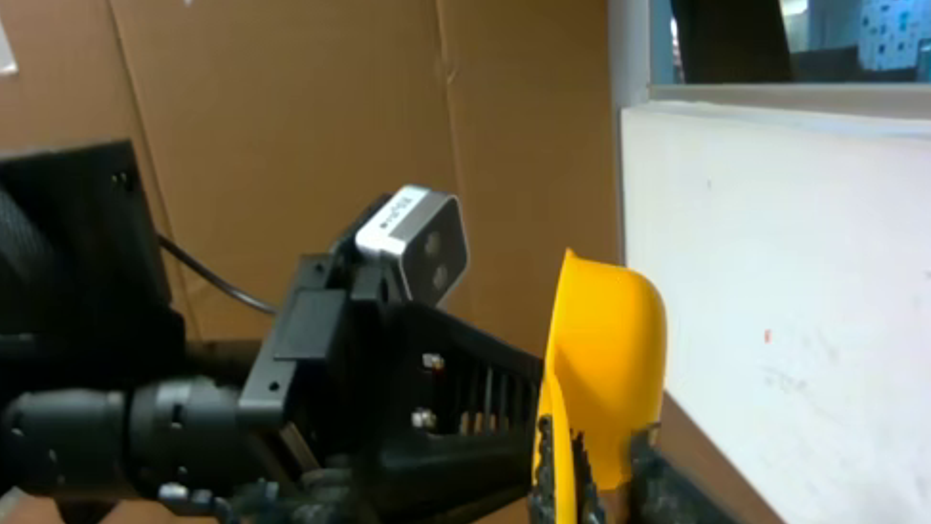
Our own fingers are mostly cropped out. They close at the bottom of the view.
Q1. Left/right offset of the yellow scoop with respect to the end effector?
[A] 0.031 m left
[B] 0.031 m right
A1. B

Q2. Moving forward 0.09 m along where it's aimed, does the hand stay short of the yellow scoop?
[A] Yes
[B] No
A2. B

